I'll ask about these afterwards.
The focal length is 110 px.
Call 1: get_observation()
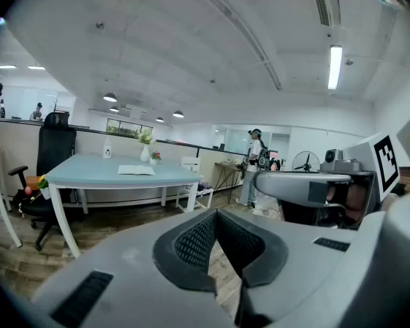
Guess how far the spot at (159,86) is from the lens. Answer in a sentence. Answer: That's 4.16 m.
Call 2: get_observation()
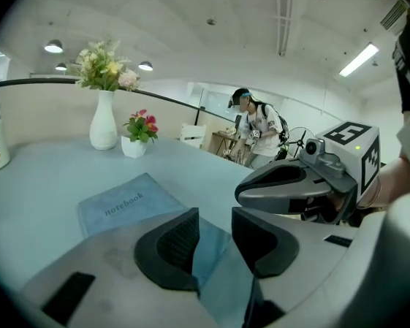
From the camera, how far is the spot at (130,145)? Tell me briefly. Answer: Estimated at 0.31 m.
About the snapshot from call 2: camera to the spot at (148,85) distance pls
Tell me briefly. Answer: Looks like 3.99 m.
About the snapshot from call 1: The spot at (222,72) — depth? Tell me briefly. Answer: Looks like 2.93 m.
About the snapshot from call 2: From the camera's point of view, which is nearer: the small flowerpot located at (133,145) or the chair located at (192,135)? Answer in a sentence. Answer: The small flowerpot is in front.
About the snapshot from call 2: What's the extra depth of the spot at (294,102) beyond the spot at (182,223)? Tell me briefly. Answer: Close to 2.11 m.
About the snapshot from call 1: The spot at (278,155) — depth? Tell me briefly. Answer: Estimated at 4.28 m.
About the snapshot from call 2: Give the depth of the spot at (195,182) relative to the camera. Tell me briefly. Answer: Depth: 0.31 m.
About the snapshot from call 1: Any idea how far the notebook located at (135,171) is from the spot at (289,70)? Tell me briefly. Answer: Estimated: 3.82 m.
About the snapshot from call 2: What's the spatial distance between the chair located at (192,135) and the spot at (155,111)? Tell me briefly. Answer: Roughly 0.36 m.
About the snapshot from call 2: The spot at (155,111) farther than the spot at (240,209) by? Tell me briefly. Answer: 0.60 m, approximately.
